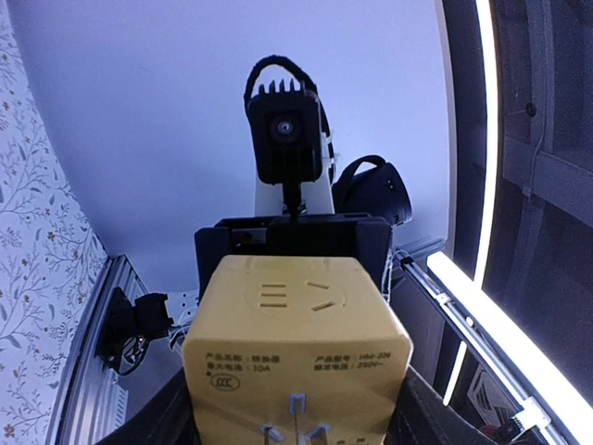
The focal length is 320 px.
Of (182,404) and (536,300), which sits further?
(536,300)

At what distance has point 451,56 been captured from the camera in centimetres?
208.5

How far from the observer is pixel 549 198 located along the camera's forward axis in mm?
1767

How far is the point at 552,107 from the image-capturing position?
1.56 m

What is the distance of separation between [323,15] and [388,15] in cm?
15.8

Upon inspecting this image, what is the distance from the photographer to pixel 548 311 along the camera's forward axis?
2.17 metres

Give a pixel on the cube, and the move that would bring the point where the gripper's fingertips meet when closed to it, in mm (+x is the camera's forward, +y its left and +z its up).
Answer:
(296,343), offset (-22, 0, 23)

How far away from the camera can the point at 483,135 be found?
2.17 metres

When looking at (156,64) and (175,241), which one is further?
(175,241)

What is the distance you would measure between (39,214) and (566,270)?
3.12 meters

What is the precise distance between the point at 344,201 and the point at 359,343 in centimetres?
19.4

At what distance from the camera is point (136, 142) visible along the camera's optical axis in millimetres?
614

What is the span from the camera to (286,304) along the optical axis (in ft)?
0.28

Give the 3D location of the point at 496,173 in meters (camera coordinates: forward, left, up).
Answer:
(1.899, -1.423, 0.307)

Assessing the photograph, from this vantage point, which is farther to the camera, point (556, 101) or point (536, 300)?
point (536, 300)

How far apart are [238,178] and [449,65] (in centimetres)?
224.2

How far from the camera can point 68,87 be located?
51.2 centimetres

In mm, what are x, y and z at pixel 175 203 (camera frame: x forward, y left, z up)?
(703, 276, 33)
